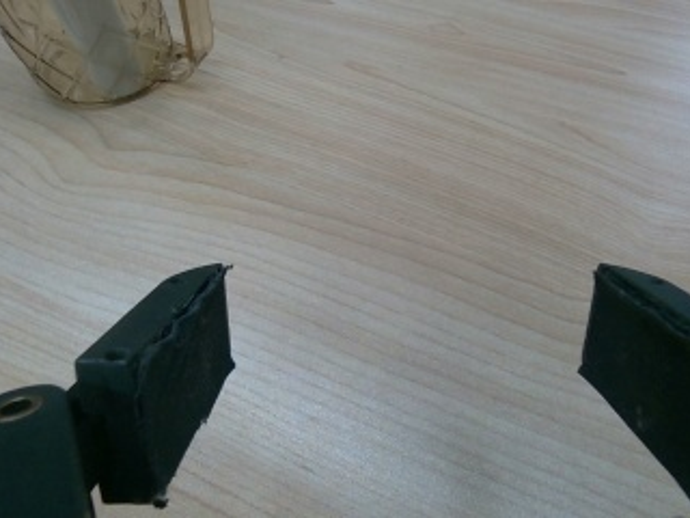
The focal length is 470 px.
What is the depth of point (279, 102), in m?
0.237
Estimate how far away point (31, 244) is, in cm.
18.6
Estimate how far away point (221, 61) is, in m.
0.255
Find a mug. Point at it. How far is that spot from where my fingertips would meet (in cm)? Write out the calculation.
Where the fingertips would meet: at (402, 286), depth ≈ 11.2 cm
Mug: at (104, 50), depth ≈ 21.4 cm
Ahead = object depth − fingertip depth = 21.4 − 11.2 = 10.2 cm
Right of the fingertips ≈ -12.9 cm
Down from the fingertips ≈ -10.2 cm
Total distance = √(ahead² + right² + down²) = √(10.2² + (-12.9)² + (-10.2)²) = 19.4 cm
